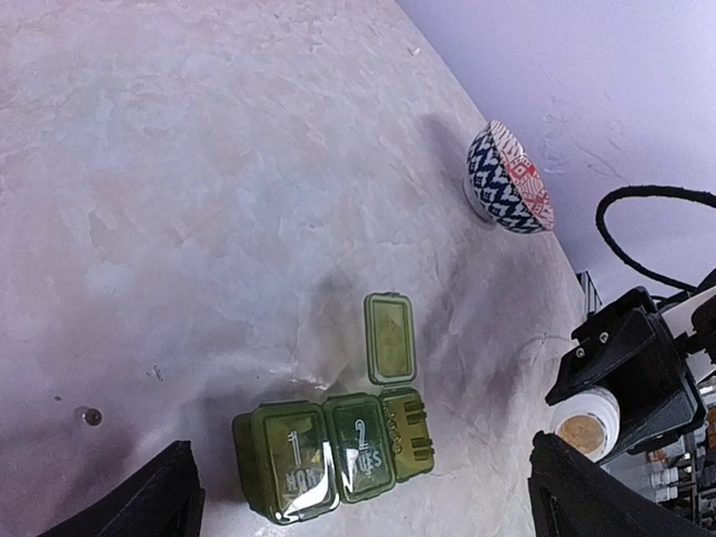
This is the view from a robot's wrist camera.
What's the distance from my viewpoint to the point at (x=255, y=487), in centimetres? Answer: 11.3 centimetres
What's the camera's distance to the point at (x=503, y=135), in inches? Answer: 14.4 inches
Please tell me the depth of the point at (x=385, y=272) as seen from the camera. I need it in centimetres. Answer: 22.9 centimetres
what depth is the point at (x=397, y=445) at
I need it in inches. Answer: 6.0 inches
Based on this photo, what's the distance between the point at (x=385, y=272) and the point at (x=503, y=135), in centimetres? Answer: 23.4 centimetres
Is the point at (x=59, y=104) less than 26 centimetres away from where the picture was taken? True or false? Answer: True
